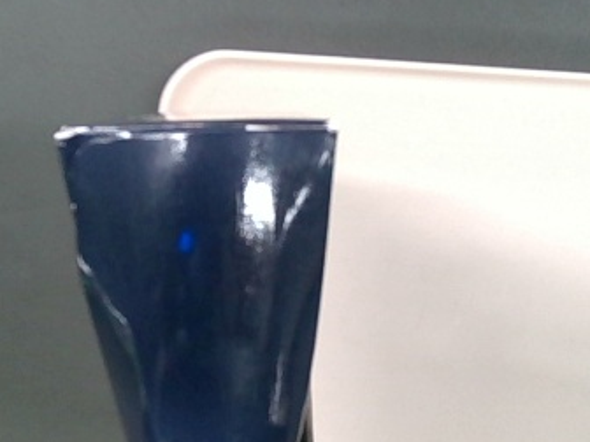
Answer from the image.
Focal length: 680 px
(1) I need to know which is nearer the camera, the tray @ [546, 304] or the navy box @ [206, 335].
Solution: The navy box is closest.
(2) I wonder if the surface at [369, 330] is further away from the camera than the surface at [169, 232].
Solution: Yes.
(3) How far is the surface at [51, 272] from me, looking through this camera? Give it in cm.
Solution: Its depth is about 36.8 cm.
(4) How far back from the lens is the surface at [385, 221]? Give it in cm.
Solution: Roughly 37.0 cm.
